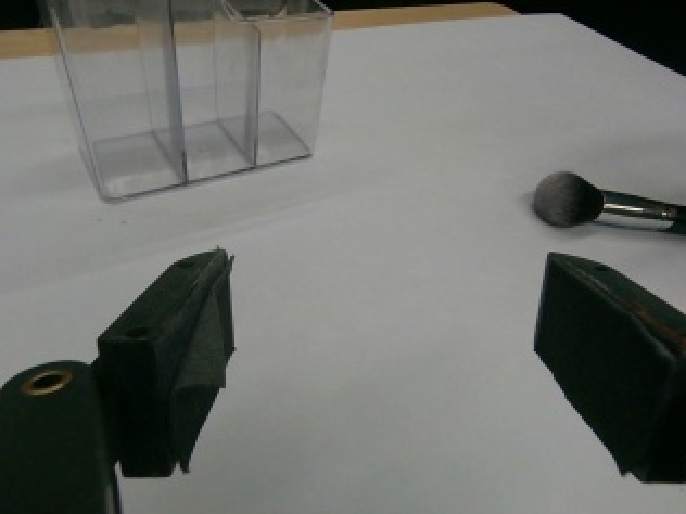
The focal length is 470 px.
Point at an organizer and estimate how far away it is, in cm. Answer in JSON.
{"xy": [192, 98], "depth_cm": 22.6}
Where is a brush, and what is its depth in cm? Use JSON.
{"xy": [637, 213], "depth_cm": 28.5}
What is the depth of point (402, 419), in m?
0.180
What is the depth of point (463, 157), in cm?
32.6
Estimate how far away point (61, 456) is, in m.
0.053
